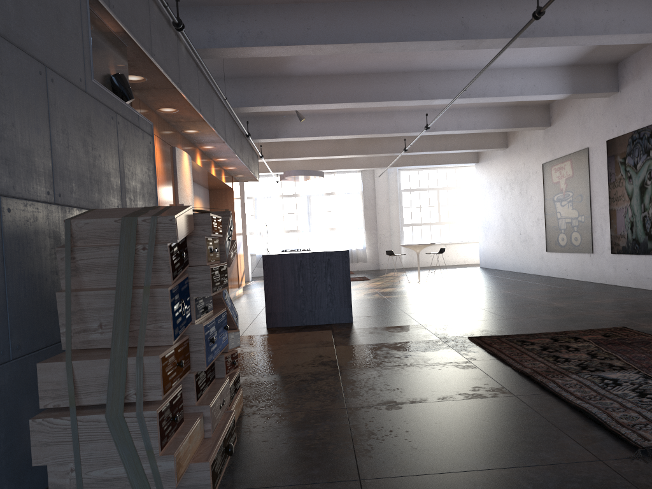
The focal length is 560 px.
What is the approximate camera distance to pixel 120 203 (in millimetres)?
3825

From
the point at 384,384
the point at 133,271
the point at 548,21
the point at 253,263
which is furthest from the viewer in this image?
the point at 253,263

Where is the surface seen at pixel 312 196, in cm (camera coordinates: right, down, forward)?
(-139, -226, 2110)

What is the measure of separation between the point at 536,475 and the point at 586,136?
10.2m

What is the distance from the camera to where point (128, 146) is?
405cm

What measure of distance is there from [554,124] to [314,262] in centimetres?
795

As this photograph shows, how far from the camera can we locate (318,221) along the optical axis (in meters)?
21.1

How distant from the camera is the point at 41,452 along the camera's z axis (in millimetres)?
2081

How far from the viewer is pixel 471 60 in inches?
368

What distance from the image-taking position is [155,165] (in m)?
4.71

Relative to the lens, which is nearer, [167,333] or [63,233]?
[167,333]

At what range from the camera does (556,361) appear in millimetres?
4510

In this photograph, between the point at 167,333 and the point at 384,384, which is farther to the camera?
the point at 384,384

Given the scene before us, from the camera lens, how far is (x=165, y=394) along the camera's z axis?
7.32 ft

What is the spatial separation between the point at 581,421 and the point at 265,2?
5.80 metres

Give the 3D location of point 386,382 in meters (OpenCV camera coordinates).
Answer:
(0.27, 0.94, 4.20)

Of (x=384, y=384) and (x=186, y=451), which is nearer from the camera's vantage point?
(x=186, y=451)

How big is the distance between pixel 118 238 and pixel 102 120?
152 cm

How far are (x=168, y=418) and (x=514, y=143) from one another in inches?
572

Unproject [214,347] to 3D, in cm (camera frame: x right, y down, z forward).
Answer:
(-71, 48, 298)

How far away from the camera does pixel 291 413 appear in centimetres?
355

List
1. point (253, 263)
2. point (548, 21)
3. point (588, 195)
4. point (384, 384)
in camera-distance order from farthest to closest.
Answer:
1. point (253, 263)
2. point (588, 195)
3. point (548, 21)
4. point (384, 384)

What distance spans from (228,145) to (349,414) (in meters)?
6.52
